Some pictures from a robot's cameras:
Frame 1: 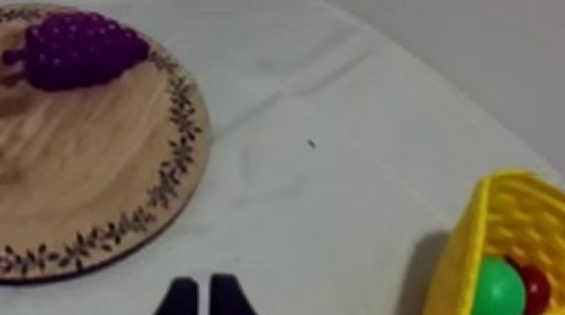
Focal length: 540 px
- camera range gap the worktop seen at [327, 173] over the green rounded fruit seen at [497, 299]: 10.5 centimetres
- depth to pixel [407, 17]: 66.0 centimetres
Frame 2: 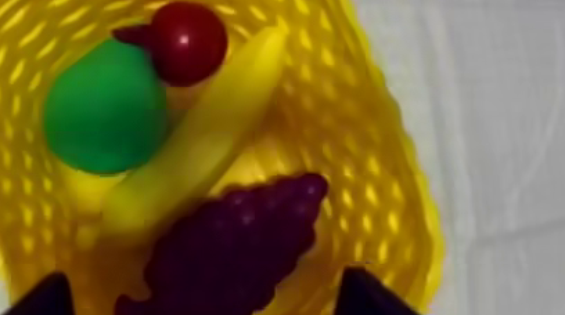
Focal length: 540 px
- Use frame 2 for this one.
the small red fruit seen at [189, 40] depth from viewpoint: 27.7 centimetres
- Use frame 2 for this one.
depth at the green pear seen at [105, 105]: 24.9 centimetres
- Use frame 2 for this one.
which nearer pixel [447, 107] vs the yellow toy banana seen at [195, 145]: The yellow toy banana seen at [195, 145]
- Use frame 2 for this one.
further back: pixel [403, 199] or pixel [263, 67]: Pixel [263, 67]
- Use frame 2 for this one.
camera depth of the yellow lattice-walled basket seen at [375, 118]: 24.7 centimetres
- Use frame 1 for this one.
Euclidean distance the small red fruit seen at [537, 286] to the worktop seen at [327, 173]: 21.1 centimetres
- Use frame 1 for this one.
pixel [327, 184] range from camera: 46.2 centimetres
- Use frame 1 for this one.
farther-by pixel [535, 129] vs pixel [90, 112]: 19.7 centimetres
